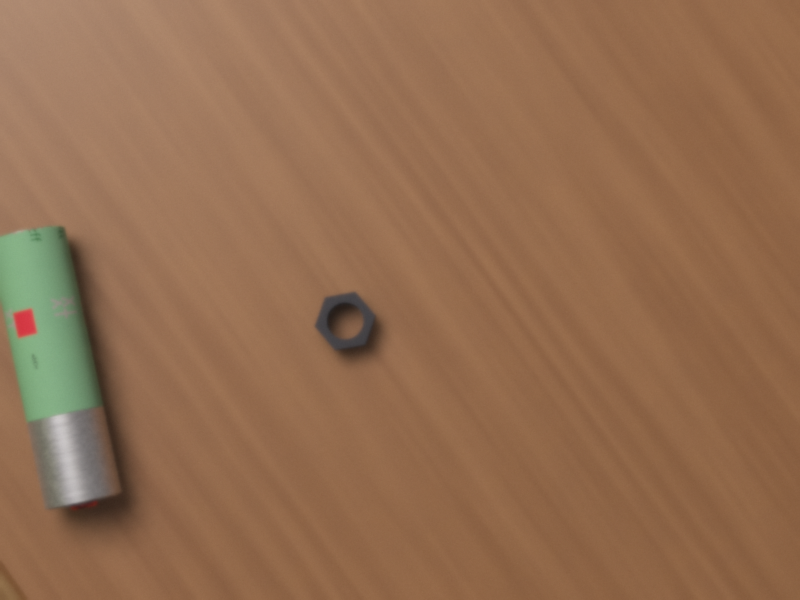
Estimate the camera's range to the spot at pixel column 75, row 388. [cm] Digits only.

50.0

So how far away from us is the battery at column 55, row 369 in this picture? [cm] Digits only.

49.9

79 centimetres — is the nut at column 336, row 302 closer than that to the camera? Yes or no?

yes

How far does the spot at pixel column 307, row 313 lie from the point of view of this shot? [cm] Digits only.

51.7

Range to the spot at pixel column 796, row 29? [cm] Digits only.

52.0

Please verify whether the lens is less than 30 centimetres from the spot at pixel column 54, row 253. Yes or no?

no

